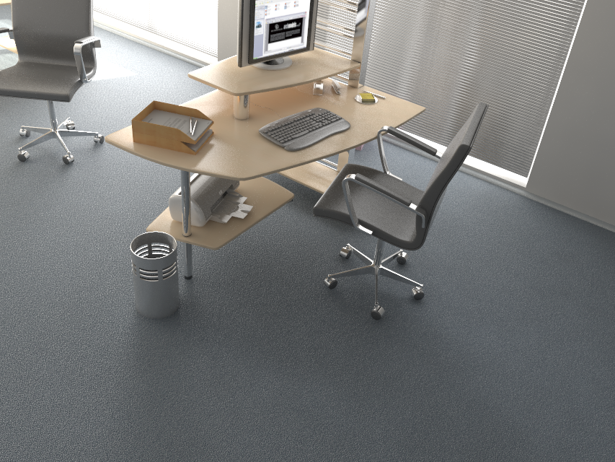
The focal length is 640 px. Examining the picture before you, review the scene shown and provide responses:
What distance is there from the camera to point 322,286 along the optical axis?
340 centimetres

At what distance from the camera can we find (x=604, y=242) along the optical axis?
395 cm

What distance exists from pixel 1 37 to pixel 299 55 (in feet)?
10.2

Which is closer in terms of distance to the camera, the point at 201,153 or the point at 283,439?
the point at 283,439

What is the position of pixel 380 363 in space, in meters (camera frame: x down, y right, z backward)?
(0.62, 0.34, -2.99)

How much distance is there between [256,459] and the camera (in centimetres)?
254

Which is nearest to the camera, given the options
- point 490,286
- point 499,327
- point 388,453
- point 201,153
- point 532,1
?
point 388,453

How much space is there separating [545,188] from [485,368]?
1708 millimetres

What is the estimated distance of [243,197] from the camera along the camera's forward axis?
3486mm

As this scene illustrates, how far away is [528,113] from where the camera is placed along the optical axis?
4.14m

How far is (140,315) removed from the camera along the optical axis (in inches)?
123

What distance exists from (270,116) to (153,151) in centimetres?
68

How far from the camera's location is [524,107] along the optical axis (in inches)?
163

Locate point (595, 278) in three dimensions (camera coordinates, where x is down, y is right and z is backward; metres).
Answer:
(0.27, 1.67, -3.65)

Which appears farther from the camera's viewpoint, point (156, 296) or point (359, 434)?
point (156, 296)

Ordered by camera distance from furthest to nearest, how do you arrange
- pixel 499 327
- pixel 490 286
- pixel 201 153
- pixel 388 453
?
pixel 490 286, pixel 499 327, pixel 201 153, pixel 388 453

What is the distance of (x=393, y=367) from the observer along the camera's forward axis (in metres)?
2.98

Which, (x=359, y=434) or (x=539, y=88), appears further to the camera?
(x=539, y=88)

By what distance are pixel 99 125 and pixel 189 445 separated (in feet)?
9.12

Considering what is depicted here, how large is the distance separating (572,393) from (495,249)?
3.54 ft

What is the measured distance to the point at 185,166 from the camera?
2.87 m

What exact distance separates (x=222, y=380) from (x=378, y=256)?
1032mm

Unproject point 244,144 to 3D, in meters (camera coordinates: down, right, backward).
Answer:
(-0.41, -0.30, -3.07)
